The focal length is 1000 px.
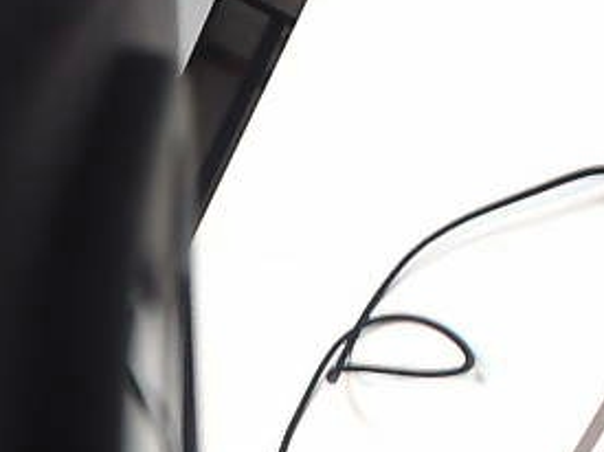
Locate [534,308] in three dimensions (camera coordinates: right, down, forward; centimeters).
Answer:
(8.2, 2.9, 35.9)

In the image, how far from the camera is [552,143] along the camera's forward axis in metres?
0.395

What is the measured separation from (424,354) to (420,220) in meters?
0.077

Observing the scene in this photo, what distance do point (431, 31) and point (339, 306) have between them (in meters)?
0.156

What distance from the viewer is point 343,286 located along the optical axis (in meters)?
0.510

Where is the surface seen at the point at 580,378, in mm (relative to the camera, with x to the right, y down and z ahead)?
(88, 49, 321)

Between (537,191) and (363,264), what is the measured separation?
130 mm

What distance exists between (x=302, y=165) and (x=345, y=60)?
0.073 m

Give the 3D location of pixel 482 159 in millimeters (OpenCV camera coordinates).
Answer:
(77, -28, 438)

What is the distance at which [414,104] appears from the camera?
52.9 cm

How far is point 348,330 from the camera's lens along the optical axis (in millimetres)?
487

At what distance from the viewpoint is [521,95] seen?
0.432m

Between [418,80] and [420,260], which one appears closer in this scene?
[420,260]

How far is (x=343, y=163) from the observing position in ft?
1.908

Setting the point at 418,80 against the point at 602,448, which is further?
the point at 418,80

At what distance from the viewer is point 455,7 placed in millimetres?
533

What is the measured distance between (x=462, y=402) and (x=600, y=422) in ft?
0.336

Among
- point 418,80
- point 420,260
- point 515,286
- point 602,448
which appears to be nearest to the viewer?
point 602,448

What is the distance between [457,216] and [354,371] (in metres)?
0.087

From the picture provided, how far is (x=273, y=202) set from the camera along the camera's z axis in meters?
0.667

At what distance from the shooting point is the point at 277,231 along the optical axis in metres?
0.635

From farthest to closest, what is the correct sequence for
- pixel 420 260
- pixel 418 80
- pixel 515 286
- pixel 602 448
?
pixel 418 80 → pixel 420 260 → pixel 515 286 → pixel 602 448

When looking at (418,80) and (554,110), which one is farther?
(418,80)
